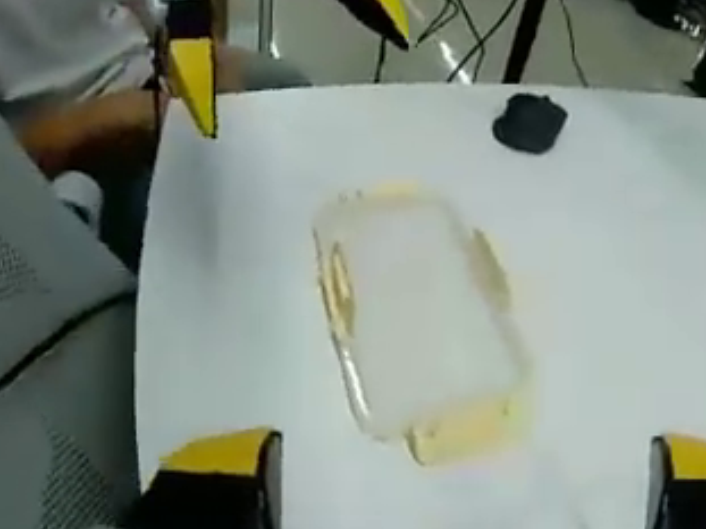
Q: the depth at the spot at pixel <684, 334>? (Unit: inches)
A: Around 11.2 inches.
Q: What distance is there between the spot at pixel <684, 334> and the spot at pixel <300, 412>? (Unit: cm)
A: Estimated: 26.7 centimeters.
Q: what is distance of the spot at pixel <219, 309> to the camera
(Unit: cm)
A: 28.5 centimeters from the camera.
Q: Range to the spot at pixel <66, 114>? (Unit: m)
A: The spot at pixel <66, 114> sits about 0.522 meters away.
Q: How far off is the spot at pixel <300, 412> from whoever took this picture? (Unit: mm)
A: Around 246 millimeters.
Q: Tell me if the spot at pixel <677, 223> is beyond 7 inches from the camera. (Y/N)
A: Y
